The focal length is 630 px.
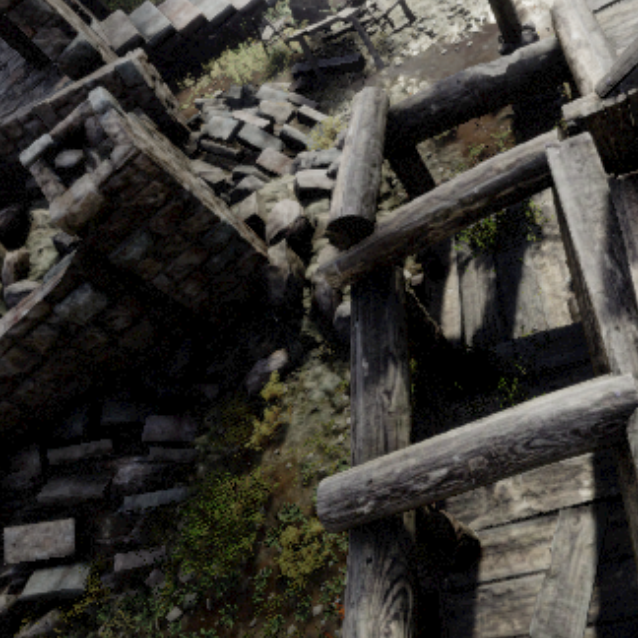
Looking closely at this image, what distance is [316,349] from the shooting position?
30.6 ft

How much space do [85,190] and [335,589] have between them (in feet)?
17.7

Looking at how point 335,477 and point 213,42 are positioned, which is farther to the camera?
point 213,42

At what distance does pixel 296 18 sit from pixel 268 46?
978 mm

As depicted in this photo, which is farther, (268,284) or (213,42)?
(213,42)

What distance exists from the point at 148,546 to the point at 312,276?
4248 millimetres

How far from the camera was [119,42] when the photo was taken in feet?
53.2

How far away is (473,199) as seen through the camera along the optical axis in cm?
492

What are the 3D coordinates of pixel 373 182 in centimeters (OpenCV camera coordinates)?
(52, -124, 568)

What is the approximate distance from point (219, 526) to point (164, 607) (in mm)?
1145

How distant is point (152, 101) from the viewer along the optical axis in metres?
12.5

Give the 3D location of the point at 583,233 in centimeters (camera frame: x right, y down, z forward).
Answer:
(177, -57, 394)

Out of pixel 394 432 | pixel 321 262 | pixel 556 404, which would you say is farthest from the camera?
pixel 321 262

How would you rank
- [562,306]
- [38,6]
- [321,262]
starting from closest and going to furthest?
[321,262] → [562,306] → [38,6]

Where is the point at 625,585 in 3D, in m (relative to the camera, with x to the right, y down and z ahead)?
(2.81, 2.45, 5.38)

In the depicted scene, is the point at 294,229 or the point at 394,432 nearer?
the point at 394,432

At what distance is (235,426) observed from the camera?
9.12 meters

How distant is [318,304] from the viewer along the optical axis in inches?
367

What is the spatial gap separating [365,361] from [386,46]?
31.6 feet

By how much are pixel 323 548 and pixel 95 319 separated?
14.7 ft

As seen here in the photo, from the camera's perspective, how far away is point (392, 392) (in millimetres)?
5293

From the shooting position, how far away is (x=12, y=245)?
40.9 ft

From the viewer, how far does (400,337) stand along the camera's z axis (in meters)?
5.64
